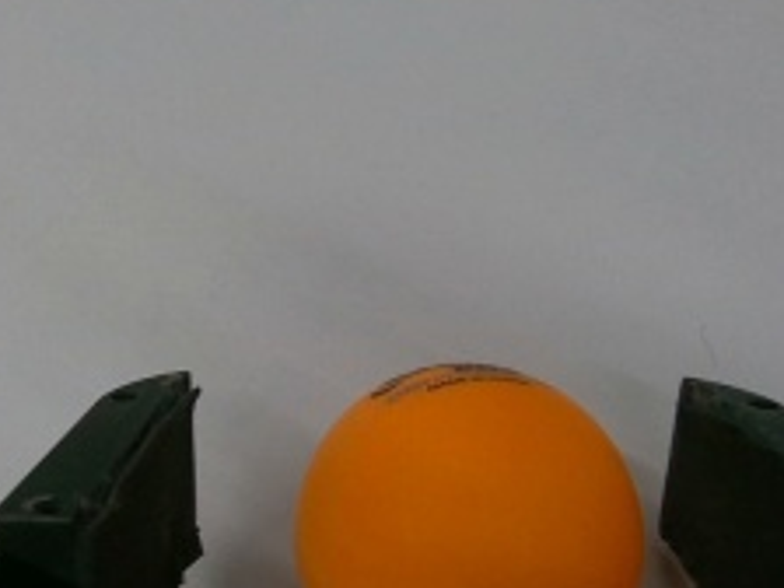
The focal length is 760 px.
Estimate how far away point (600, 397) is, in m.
0.120
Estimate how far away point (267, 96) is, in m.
0.166
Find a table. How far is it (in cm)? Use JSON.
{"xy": [351, 159], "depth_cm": 15.3}
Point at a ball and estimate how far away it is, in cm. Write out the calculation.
Location: (470, 537)
Edge pixels: (295, 540), (645, 540)
Size in pixels = 645 − 295 = 350 px
Actual size ≈ 3.9 cm
Depth = focal length × actual size ÷ size in pixels = 760 × 3.9 ÷ 350 = 8.5 cm
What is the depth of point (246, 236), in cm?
14.4
